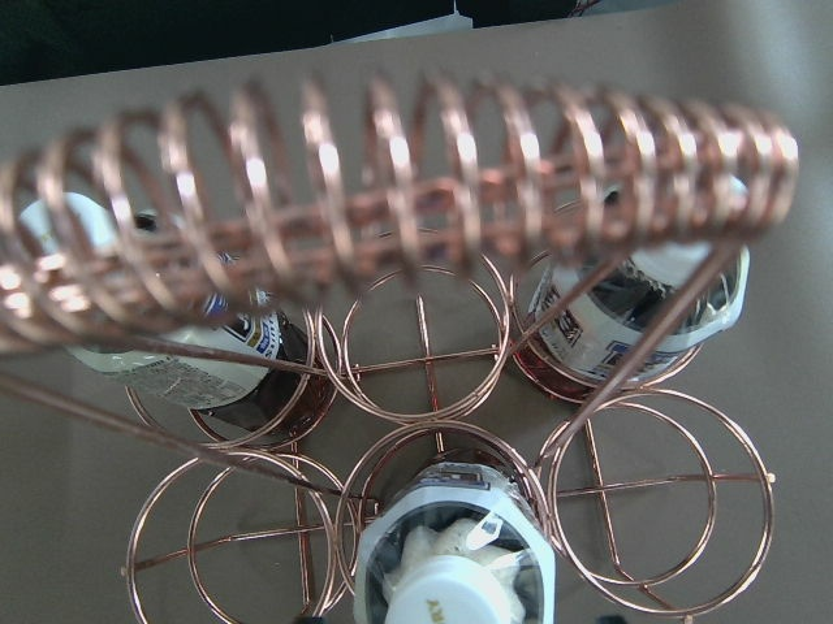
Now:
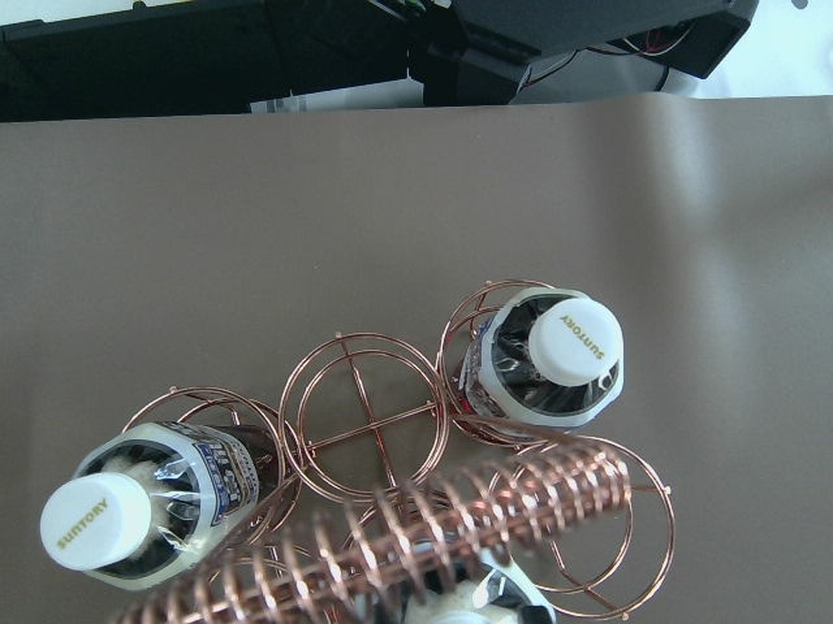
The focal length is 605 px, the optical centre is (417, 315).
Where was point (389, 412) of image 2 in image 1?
[447, 351]
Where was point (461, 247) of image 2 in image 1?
hidden
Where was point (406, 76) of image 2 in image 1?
[454, 10]
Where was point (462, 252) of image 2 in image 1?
hidden
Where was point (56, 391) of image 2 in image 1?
hidden
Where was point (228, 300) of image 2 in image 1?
hidden
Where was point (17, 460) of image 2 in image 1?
[60, 420]
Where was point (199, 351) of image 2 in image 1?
hidden
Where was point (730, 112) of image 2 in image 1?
[829, 4]
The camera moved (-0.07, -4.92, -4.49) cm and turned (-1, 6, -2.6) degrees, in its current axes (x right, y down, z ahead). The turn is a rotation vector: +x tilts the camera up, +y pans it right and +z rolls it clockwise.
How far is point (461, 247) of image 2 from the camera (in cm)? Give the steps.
In image 1: hidden, so can't triangulate
Estimated depth ≈ 45.3 cm
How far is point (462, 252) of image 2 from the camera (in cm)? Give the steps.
In image 1: hidden, so can't triangulate
Estimated depth ≈ 45.2 cm
